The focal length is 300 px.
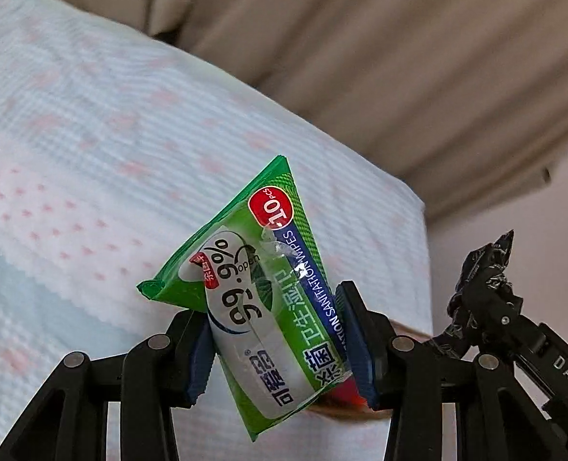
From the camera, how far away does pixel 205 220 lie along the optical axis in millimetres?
493

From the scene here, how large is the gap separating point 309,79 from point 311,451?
30.87 inches

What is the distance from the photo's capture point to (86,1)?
434 mm

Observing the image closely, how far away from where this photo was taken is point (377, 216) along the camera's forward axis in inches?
28.79

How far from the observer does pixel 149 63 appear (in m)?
0.530

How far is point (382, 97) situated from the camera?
65.8 centimetres

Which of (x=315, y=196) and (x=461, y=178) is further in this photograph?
(x=461, y=178)

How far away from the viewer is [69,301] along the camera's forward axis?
322 mm

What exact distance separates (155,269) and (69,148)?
0.855 ft

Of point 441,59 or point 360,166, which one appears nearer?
point 441,59

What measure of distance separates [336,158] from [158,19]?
0.542 meters

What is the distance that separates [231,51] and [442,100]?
1.748ft

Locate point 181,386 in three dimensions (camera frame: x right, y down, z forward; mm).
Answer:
(-26, 40, 66)

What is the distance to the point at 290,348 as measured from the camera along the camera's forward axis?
96 millimetres

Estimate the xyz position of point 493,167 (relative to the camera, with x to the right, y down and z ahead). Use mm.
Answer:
(656, -189, 747)

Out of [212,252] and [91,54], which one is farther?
[91,54]

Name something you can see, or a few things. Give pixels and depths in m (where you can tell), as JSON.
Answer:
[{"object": "pale wall", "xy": [547, 230]}, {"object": "bed", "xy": [40, 157], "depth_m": 0.357}]

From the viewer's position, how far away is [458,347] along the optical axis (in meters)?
0.158
